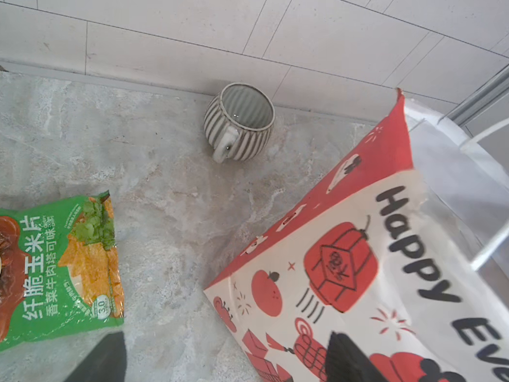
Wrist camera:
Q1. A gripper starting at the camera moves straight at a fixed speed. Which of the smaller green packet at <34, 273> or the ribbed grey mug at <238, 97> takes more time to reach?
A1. The ribbed grey mug.

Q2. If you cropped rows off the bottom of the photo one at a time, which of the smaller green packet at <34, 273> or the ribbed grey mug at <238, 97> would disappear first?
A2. The smaller green packet.

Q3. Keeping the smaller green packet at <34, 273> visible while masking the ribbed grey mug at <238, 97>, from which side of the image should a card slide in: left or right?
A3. Right.

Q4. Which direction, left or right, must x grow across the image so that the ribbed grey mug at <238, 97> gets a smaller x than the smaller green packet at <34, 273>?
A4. Left.

